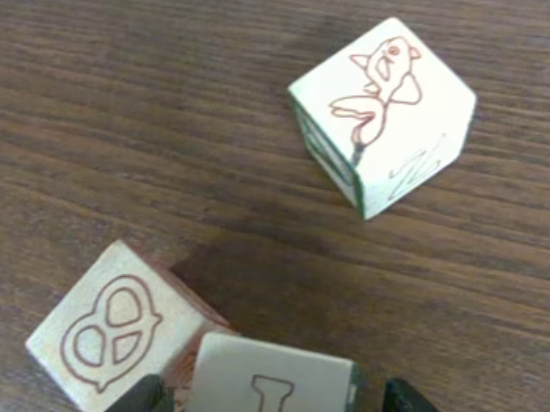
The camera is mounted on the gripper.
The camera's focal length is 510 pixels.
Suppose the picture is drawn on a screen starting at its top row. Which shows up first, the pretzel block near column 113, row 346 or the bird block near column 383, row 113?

the bird block

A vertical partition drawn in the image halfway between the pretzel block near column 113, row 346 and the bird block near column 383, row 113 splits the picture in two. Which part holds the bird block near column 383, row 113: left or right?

right

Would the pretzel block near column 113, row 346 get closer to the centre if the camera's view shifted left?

yes

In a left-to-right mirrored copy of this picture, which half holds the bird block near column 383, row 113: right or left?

left

